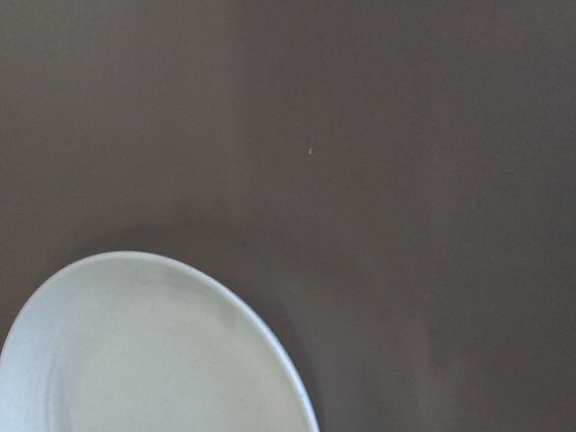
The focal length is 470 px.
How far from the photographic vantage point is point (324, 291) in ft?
0.708

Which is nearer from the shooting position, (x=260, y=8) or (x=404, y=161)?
(x=404, y=161)

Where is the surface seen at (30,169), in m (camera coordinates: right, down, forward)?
(-0.155, -0.028, 0.285)

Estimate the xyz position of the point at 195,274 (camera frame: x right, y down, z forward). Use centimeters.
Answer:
(-4.3, 2.7, 22.0)

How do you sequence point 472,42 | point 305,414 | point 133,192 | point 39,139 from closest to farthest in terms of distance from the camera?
point 472,42
point 305,414
point 133,192
point 39,139

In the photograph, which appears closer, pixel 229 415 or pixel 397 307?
pixel 397 307

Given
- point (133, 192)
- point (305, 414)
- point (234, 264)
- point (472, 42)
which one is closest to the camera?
point (472, 42)

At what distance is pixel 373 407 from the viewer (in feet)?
0.685

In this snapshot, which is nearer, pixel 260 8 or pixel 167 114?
pixel 260 8

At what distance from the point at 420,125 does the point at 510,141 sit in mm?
36

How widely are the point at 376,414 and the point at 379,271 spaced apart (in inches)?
2.53

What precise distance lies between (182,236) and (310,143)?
3.33 inches

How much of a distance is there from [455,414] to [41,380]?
0.231 metres

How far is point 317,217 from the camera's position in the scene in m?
0.215

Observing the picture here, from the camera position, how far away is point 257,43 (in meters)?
0.223

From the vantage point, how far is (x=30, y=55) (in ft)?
0.919

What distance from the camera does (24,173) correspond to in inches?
11.31

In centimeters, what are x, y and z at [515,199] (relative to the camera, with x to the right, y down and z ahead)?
(8.9, -0.7, 18.3)

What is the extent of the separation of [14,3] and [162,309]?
0.676 ft

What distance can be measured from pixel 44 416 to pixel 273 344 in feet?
0.548

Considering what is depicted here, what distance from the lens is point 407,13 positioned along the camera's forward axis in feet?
0.641

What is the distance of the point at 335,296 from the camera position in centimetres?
21.4

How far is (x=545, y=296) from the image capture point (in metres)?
0.180
